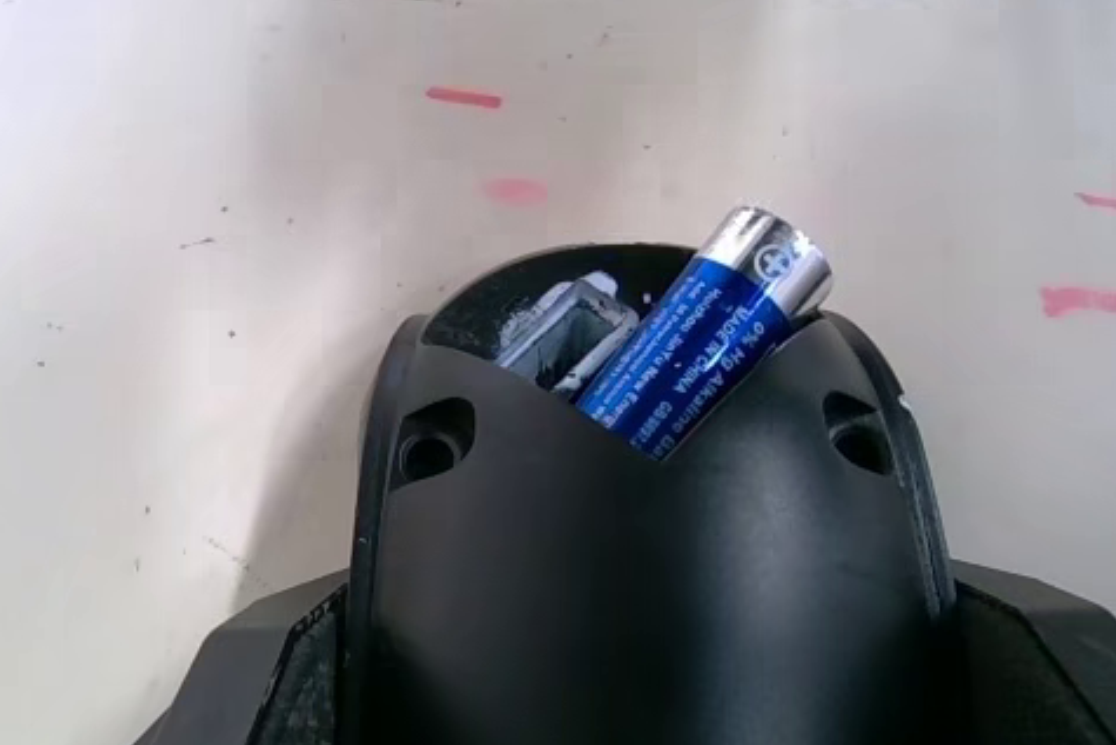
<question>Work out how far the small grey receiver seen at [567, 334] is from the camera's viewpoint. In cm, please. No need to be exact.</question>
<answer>10 centimeters</answer>
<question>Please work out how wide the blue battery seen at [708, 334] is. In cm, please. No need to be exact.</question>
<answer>1 centimeter</answer>
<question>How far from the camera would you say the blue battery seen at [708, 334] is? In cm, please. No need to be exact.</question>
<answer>9 centimeters</answer>
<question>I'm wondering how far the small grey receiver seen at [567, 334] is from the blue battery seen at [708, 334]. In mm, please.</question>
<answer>16 millimeters</answer>
